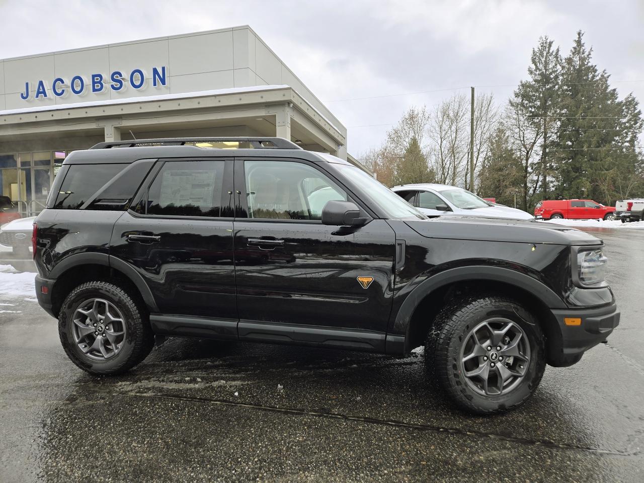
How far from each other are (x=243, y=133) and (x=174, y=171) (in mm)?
11835

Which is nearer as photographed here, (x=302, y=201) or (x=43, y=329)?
(x=302, y=201)

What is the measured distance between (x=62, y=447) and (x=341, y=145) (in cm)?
1795

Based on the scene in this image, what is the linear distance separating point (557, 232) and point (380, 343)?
54.9 inches

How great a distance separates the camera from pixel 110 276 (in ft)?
11.6

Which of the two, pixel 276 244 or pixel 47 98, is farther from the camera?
pixel 47 98

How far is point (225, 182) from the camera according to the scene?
10.7 feet

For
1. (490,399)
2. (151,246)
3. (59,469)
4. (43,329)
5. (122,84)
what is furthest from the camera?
(122,84)

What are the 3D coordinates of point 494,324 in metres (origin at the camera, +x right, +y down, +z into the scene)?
(1.19, 0.57, 2.80)

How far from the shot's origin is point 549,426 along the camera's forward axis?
2.66 m

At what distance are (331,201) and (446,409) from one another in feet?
5.55

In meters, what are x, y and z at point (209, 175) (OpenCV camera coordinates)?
(-0.92, -0.54, 3.32)

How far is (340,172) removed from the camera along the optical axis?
3.12 meters

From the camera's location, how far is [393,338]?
2.85 m

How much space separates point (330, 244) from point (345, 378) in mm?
1245

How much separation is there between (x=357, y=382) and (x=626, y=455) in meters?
1.77

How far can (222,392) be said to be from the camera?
10.3 ft

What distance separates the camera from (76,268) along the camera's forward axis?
140 inches

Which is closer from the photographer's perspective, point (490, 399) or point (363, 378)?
point (490, 399)

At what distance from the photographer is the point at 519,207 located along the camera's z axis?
154 feet

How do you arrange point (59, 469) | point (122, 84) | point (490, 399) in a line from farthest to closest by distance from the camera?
point (122, 84)
point (490, 399)
point (59, 469)

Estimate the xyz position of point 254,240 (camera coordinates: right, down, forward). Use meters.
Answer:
(-0.51, -0.01, 3.04)

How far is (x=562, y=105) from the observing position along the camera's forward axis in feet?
143
